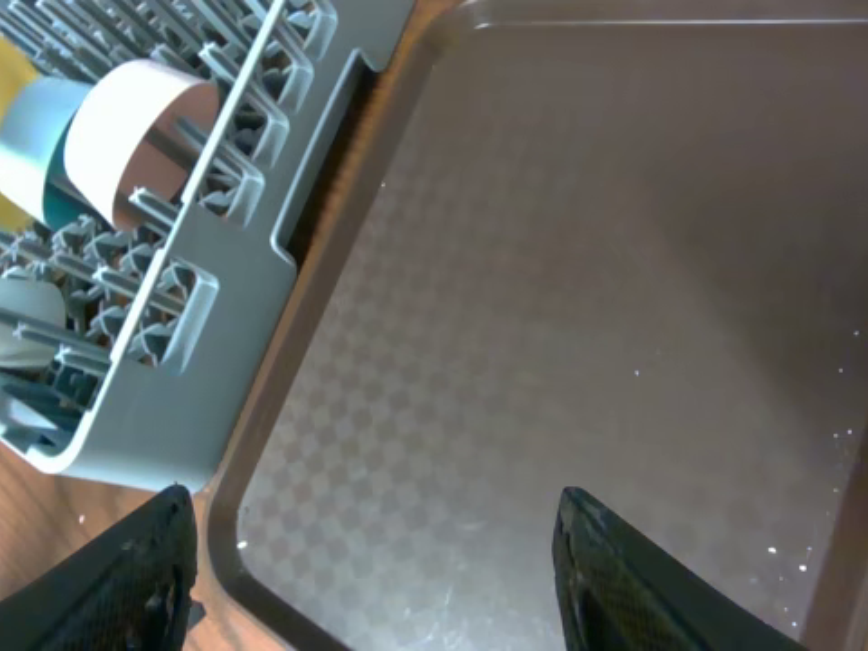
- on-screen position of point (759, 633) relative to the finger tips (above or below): below
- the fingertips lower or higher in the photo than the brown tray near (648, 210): lower
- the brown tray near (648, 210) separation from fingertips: 26 cm
